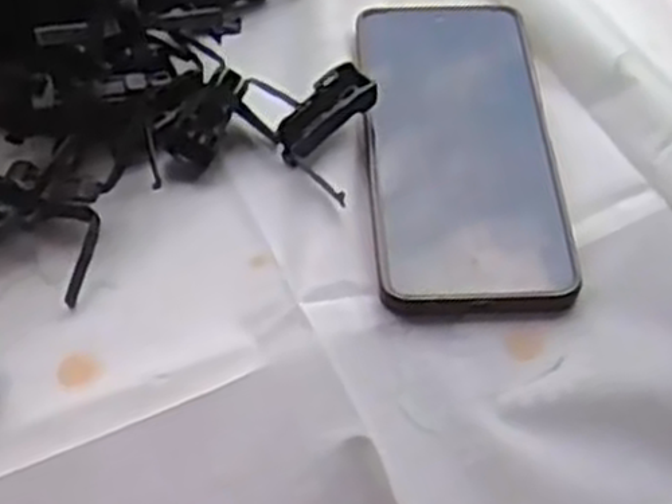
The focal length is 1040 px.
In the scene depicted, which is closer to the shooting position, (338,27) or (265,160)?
(265,160)

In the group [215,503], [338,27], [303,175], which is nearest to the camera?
[215,503]

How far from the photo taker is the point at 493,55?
47.8 centimetres

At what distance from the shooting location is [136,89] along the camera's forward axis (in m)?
0.424

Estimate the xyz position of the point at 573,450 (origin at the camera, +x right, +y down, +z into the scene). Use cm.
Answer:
(8.3, 6.9, 36.4)

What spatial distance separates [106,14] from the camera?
0.416 metres

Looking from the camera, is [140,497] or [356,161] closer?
[140,497]

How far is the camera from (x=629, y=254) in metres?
0.413

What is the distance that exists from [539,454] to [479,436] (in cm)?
2.2

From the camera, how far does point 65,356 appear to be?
38.5cm

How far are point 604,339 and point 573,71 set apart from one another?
0.449 ft

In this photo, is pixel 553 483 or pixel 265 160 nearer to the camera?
pixel 553 483

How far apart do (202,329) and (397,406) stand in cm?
7.9

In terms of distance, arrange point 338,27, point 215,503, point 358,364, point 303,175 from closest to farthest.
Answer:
point 215,503, point 358,364, point 303,175, point 338,27

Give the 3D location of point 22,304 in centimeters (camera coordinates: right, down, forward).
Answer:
(-12.1, 2.0, 39.9)

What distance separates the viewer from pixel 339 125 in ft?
1.427

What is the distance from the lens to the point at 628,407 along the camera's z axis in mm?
372

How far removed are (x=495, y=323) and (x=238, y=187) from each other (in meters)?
0.120

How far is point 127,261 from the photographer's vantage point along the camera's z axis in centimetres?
41.4

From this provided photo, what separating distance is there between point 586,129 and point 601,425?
143 millimetres

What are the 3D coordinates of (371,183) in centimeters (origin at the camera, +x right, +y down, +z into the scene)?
(1.5, -2.8, 42.9)

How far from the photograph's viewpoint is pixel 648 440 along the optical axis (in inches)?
14.49

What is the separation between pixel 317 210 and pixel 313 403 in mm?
91
